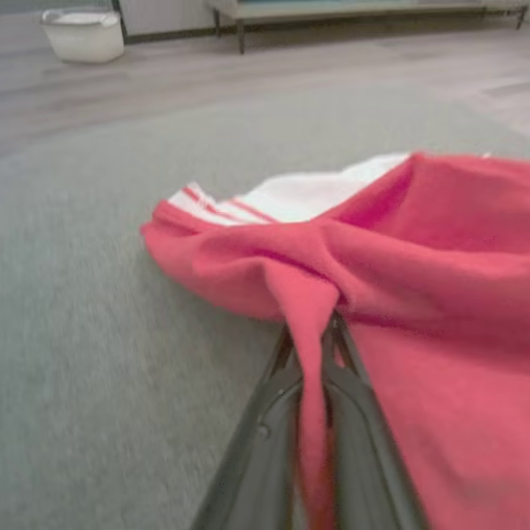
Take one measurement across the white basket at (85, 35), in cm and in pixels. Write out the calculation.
Physical span ≈ 28.8 cm
Opposite edges: (47, 35), (121, 35)
Span in the image = 121 - 47 = 74 px
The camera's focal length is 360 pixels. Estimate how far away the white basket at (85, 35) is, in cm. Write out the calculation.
Depth = focal length * physical span / span in the image = 360 * 28.8 / 74 = 140.1 cm
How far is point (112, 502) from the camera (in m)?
0.119
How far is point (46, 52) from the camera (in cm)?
165.3
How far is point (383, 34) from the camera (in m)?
2.035
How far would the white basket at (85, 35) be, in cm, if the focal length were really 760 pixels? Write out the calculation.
Depth = focal length * physical span / span in the image = 760 * 28.8 / 74 = 295.8 cm
